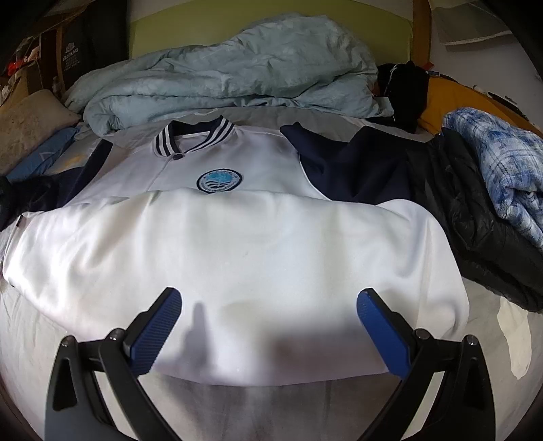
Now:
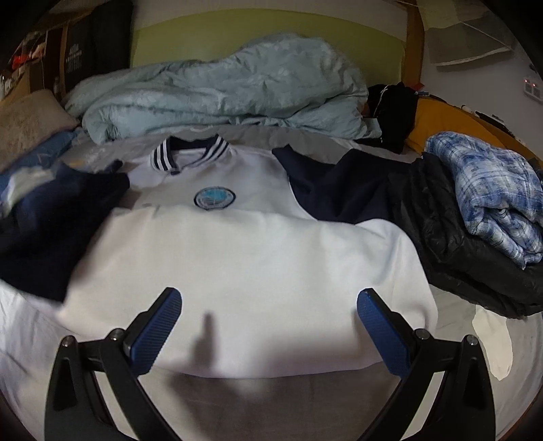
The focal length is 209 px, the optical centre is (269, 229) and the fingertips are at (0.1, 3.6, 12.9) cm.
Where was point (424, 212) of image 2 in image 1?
[449, 193]
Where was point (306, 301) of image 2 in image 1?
[322, 295]
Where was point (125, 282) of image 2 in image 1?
[124, 275]
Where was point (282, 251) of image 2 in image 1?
[294, 235]
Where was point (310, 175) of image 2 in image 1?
[322, 153]
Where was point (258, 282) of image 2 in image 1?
[267, 271]
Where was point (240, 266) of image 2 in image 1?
[246, 254]
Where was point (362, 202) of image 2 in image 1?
[381, 181]
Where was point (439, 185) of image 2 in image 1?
[463, 164]
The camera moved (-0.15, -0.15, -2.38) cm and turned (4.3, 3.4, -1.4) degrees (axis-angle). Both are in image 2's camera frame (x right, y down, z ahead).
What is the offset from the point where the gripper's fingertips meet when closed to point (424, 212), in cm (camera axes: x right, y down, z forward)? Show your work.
Match in image 1: (449, 193)
Lens distortion: too large to triangulate
Depth by eye: about 17.4 cm
Right of the camera: about 16.2 cm
Down from the camera: about -1.8 cm
From the fingertips = (right, down, depth) - fingertips = (16.2, -1.8, 17.4) - (0.1, 3.6, 12.9) = (16.1, -5.4, 4.5) cm
Would closing now pinch that exact spot? no
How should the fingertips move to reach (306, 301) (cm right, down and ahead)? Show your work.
Match in image 1: (322, 295)
Lens distortion: small
Corrected for the turn = (322, 295) rotated by (-4.3, -3.4, 1.4) degrees = (308, 313)
Parallax in y = 313 - 301 = 12 px
Pixels from centre = 313 - 229 = 84 px
Depth = (focal length * move down - pixels from centre * move ahead) / parallax = (209 * (-0.15) - 84 * (-2.38)) / 12 = (-31.35 - (-199.92)) / 12 = 168.57 / 12 = 14.0 cm
Right of the camera: about 2.6 cm
Down from the camera: about 5.1 cm
From the fingertips = (right, down, depth) - fingertips = (2.6, 5.1, 14.0) - (0.1, 3.6, 12.9) = (2.5, 1.5, 1.1) cm
Would closing now pinch that exact spot? maybe
